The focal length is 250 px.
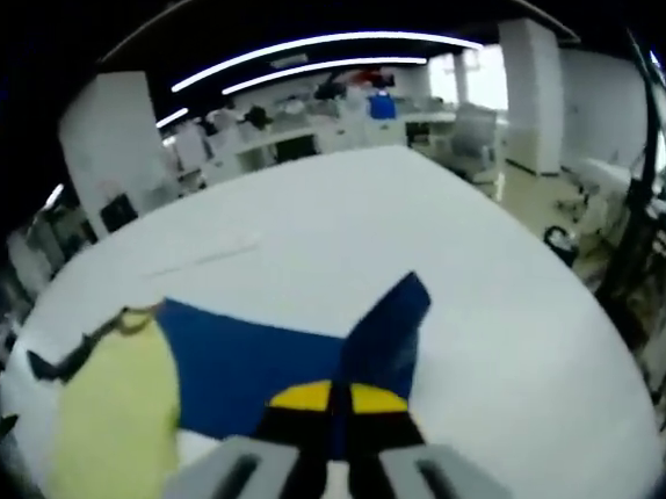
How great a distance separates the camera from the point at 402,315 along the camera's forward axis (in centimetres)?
12.8

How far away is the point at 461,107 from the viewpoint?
185.1cm

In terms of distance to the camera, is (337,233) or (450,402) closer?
(450,402)

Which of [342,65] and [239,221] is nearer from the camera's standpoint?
[239,221]

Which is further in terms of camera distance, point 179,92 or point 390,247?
point 179,92

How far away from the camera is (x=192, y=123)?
1.85 meters

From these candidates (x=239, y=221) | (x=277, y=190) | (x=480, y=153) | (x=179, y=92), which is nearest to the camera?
(x=239, y=221)

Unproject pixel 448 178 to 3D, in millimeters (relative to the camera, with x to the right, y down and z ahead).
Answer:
(275, -176, 524)

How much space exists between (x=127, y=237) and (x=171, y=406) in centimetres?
91.9

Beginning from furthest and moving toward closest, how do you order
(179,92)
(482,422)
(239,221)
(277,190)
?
(179,92), (277,190), (239,221), (482,422)

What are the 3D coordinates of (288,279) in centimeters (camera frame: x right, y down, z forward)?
(-5.9, 3.9, 31.6)

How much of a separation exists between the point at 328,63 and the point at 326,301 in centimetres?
669.0

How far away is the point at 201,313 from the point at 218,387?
0.12 meters

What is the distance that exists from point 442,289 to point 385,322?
15.6 centimetres

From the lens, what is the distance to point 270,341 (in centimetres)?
23.0

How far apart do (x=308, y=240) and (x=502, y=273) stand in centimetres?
28.8

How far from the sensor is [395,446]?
5.8cm

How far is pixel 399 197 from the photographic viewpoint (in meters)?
0.46

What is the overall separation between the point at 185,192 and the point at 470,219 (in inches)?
129.39

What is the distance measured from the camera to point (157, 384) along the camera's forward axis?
0.18 meters

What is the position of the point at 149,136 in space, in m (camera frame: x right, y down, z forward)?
(-2.339, -1.520, 2.222)

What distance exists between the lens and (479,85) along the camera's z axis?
11.467 ft

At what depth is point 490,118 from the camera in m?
1.68
